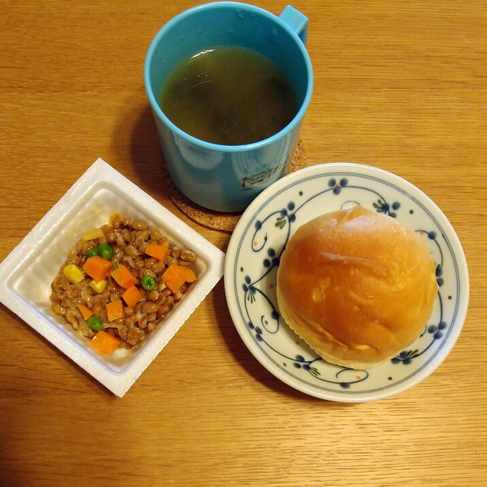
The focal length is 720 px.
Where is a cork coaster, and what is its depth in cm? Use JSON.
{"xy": [220, 216], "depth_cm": 49.6}
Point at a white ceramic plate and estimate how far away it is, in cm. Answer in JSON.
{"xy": [271, 243], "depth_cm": 48.9}
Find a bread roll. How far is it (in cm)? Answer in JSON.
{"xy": [356, 286], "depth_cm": 42.3}
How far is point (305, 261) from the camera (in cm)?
43.7
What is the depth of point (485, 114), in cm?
53.7
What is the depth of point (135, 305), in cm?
47.3
